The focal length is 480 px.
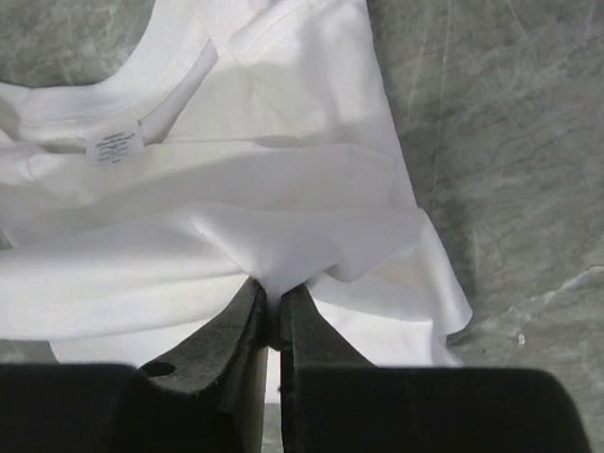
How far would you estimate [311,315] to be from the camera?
104mm

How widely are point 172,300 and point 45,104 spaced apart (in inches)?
6.28

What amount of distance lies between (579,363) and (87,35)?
0.316m

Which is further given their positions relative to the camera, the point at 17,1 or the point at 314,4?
the point at 17,1

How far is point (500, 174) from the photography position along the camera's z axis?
0.738 ft

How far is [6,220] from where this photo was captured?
0.927ft

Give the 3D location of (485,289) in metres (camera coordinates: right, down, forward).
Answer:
(0.098, 0.034, 0.255)

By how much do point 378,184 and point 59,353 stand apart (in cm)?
26.6

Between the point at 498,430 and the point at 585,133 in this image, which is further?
the point at 585,133

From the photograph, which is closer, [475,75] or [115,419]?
[115,419]

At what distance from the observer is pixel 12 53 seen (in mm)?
256

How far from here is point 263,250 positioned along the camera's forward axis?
13.8 cm

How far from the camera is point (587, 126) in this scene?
207mm

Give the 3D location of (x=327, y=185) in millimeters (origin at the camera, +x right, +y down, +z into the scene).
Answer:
(12, -19, 225)

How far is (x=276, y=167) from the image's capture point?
0.231 metres

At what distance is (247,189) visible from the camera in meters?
0.235

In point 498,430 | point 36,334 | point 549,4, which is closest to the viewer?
point 498,430

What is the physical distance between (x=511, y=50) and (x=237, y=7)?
11.9 centimetres

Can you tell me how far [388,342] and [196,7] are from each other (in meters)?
0.186

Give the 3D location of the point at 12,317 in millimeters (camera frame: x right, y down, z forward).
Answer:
(-139, 43, 223)

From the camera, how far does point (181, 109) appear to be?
24.4cm

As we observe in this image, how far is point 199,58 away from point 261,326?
6.51 inches

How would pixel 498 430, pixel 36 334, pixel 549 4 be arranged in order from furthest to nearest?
pixel 36 334 > pixel 549 4 > pixel 498 430
